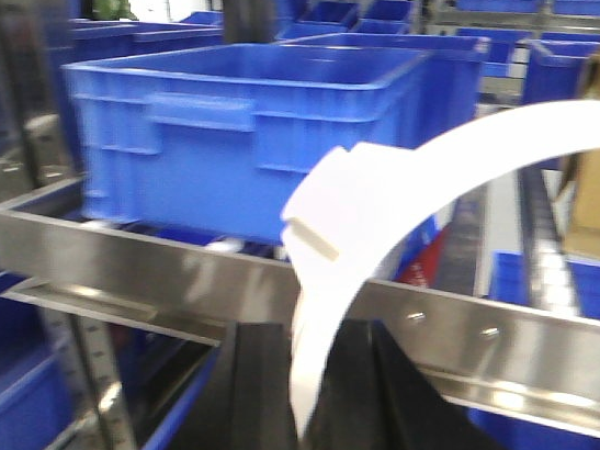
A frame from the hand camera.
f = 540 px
Input: Could you figure out which of pixel 204,301 and pixel 426,182 is farther away?
Output: pixel 204,301
Input: Could you figure out which of pixel 450,420 and pixel 136,177 is farther away?
Output: pixel 136,177
Input: Could you figure out which of pixel 90,125 and pixel 454,393 is farther away?
Output: pixel 90,125
